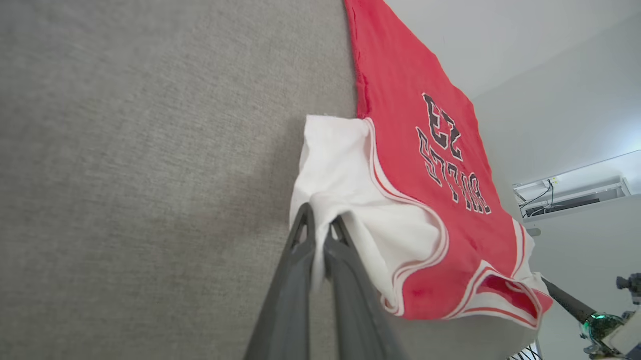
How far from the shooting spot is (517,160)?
116.5cm

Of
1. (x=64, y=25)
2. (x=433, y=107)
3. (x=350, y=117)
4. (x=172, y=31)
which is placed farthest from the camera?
(x=433, y=107)

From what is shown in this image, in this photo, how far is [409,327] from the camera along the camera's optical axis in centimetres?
19.5

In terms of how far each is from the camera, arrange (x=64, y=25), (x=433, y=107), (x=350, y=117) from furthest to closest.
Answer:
(x=433, y=107) → (x=350, y=117) → (x=64, y=25)

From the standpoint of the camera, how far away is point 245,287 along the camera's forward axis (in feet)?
0.420

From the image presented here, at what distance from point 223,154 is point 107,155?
5.0 centimetres

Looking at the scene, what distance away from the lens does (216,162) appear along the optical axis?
0.434 feet

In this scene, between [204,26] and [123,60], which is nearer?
[123,60]

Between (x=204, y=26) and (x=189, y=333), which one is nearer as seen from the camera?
(x=189, y=333)

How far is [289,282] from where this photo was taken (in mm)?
66

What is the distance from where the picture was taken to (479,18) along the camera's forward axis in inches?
21.24

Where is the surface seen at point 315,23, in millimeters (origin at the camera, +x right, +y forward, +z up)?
(-3, 225, 138)

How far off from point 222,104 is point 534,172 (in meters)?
1.649

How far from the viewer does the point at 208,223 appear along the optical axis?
0.404 feet

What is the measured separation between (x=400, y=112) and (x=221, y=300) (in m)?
0.220

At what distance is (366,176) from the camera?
0.165m

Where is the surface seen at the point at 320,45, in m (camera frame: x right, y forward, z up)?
(0.001, 0.217, 0.113)

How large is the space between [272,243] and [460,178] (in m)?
0.253

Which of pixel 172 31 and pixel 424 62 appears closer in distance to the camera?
pixel 172 31

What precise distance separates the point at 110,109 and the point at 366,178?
141 mm

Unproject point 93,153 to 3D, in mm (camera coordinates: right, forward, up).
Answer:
(-97, 103, 9)

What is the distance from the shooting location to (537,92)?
30.14 inches

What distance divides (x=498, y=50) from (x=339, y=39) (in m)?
0.602
